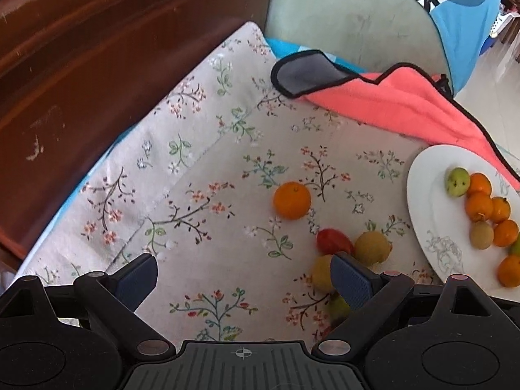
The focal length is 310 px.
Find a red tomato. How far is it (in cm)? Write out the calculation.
Pixel: (332, 241)
Endpoints: (316, 241), (351, 242)
Size in the image = √((351 − 316)² + (242 − 241)²) = 35 px
True size ≈ 2.7 cm
Depth = focal length × true size / size in the image = 310 × 2.7 / 35 = 23.9 cm
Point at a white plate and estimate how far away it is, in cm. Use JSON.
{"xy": [441, 224], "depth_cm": 25.2}
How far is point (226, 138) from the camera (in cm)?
29.2
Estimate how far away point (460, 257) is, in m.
0.234
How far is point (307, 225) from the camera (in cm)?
24.3
